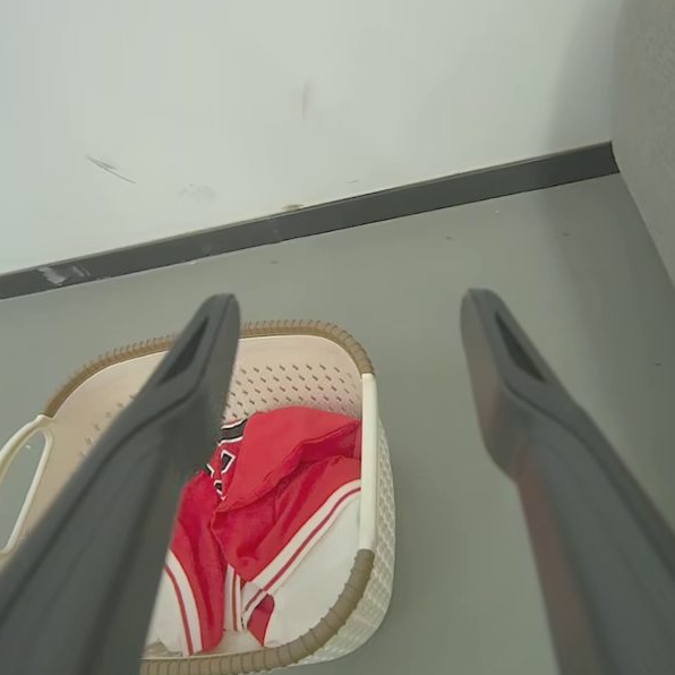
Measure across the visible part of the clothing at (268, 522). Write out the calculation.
Real size: about 17.3 cm
Opposite edges: (243, 629), (296, 407)
Size in pixels = sqrt((296 - 243)^2 + (629 - 407)^2) = 228 px
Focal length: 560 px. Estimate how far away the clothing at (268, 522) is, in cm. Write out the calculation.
Depth = focal length * real size / size in pixels = 560 * 17.3 / 228 = 42.5 cm
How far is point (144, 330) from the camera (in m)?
0.69
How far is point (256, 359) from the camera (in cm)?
45.6
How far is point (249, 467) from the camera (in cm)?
46.9
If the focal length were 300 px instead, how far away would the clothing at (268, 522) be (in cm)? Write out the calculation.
Depth = focal length * real size / size in pixels = 300 * 17.3 / 228 = 22.8 cm
